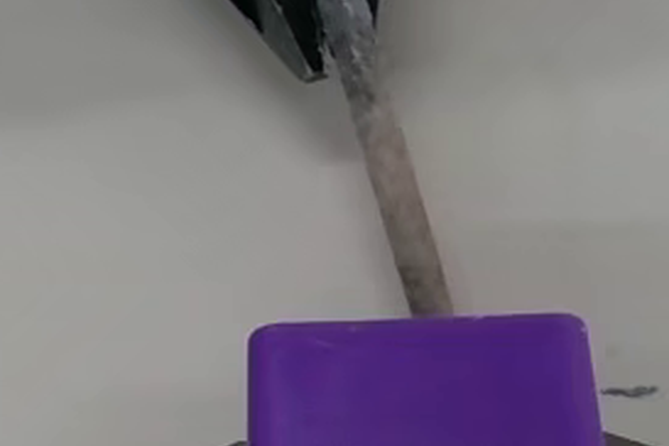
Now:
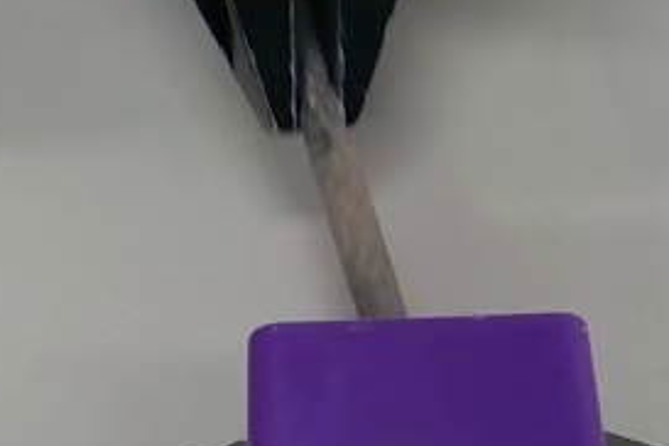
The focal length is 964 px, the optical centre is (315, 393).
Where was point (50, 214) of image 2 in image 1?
[13, 206]
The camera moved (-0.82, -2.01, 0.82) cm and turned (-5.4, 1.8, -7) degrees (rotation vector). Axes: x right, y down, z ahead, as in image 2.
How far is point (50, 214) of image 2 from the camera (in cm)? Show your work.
Same point in image 1: (13, 206)
Lens distortion: small
With the camera's turn undone = (13, 206) rotated by (5.4, -1.8, 7) degrees = (3, 68)
Parallax in y = 68 - 214 = -146 px
Pixels from centre = 68 - 393 = -325 px
Depth = (focal length · move down - pixels from centre · move ahead) / parallax = (964 · (-2.01) - (-325) · 0.82) / (-146) = (-1937.64 - (-266.5)) / (-146) = -1671.14 / (-146) = 11.4 cm
